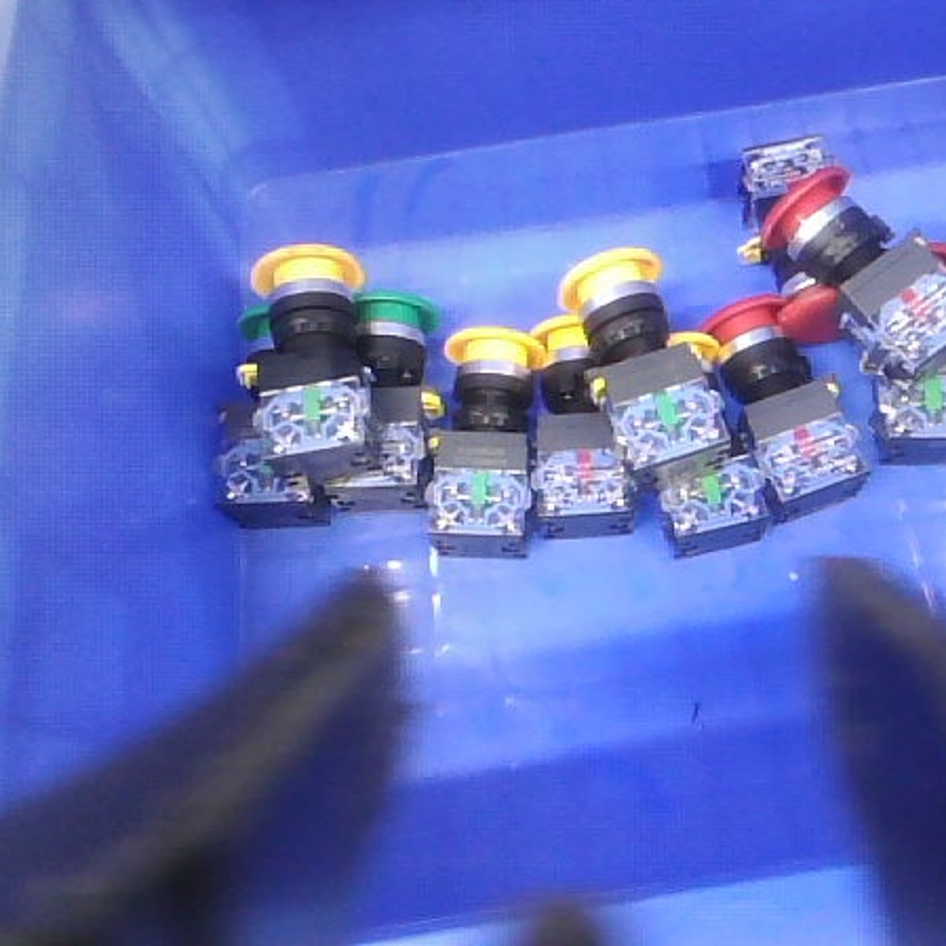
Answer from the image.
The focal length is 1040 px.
Prompt: Is the bin at pixel (116, 631) still farther away than 0.3 m along the line the tool tip is pointing?
Response: No.

Prompt: What side-to-side motion aligns the claw with the bin at pixel (116, 631)? Measure in m. Round it. Use a full sentence.
Response: Laterally, the bin at pixel (116, 631) lies away from the gripper tips by 0.13 m to the left.

